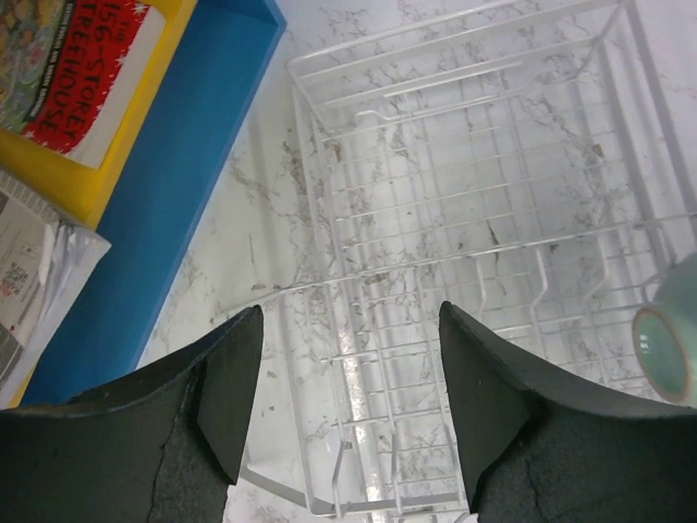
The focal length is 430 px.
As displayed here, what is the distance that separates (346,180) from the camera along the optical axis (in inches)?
17.43

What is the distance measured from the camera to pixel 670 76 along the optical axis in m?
0.391

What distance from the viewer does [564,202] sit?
0.399 metres

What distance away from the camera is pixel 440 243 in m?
0.418

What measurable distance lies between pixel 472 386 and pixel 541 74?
404mm

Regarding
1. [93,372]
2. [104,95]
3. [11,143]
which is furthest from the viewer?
[93,372]

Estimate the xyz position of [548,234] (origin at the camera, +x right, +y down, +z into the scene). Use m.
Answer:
(0.182, -0.026, 0.399)

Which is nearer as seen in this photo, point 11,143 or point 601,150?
point 11,143

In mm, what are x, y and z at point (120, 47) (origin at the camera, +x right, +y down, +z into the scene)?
(-175, -161, 316)

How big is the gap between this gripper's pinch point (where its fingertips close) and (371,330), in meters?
0.277

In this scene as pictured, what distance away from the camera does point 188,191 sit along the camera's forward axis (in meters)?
0.464

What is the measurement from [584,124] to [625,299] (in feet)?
0.548

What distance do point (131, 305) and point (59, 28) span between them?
0.875 ft

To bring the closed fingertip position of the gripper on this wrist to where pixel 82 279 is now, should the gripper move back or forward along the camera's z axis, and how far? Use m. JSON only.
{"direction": "forward", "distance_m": 0.173}

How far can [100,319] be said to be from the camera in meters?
0.471

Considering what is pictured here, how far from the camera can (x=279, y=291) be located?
1.450 feet

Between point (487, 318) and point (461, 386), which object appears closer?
point (461, 386)

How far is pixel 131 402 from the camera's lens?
70mm

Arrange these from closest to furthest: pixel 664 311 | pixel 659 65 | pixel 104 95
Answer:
pixel 664 311 < pixel 104 95 < pixel 659 65

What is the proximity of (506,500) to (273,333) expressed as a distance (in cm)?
37.7

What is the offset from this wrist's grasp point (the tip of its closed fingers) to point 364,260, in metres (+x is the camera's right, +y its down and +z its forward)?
(0.011, -0.021, 0.282)

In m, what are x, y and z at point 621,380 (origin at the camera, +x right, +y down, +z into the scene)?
(0.237, 0.105, 0.376)

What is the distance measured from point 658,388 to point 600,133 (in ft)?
0.862

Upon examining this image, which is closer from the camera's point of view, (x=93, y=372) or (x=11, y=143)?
(x=11, y=143)

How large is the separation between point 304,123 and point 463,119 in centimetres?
16.6

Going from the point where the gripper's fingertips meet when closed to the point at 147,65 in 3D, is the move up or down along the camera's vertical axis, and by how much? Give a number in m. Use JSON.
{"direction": "up", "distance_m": 0.173}

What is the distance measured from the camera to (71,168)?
1.103 feet
